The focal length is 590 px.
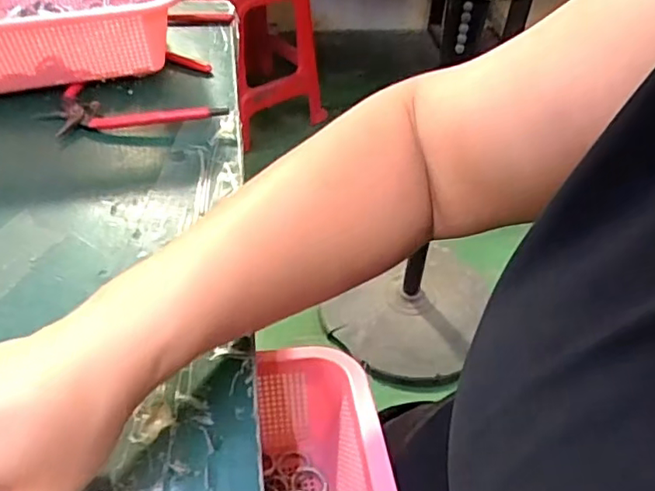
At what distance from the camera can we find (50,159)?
43.1 centimetres

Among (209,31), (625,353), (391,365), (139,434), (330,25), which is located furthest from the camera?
(330,25)

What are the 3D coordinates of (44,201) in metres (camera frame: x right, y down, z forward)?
(-0.192, -0.030, 0.400)

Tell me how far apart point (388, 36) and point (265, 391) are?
6.538 feet

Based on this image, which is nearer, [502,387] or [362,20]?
[502,387]

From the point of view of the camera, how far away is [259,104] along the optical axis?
1659 mm

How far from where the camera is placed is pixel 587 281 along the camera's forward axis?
0.191 meters

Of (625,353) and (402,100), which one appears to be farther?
(402,100)

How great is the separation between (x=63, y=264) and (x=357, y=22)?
6.576ft

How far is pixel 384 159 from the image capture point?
304 millimetres

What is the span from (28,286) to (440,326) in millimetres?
992

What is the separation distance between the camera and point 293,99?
167.1 cm

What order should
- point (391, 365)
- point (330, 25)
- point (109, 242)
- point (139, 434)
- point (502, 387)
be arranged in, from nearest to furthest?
point (502, 387)
point (139, 434)
point (109, 242)
point (391, 365)
point (330, 25)

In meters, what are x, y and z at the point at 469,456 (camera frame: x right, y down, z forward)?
(0.049, 0.072, 0.210)

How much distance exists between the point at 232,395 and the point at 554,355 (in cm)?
17.0

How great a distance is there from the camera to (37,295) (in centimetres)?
34.2

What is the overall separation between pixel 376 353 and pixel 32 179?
2.693ft

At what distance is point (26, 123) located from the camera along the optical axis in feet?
1.496

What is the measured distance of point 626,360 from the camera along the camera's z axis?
0.165 metres

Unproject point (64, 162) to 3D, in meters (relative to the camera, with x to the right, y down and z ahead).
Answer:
(-0.193, -0.061, 0.432)

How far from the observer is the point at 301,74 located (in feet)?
5.292

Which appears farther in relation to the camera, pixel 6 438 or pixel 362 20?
pixel 362 20

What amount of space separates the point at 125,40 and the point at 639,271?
1.353 ft
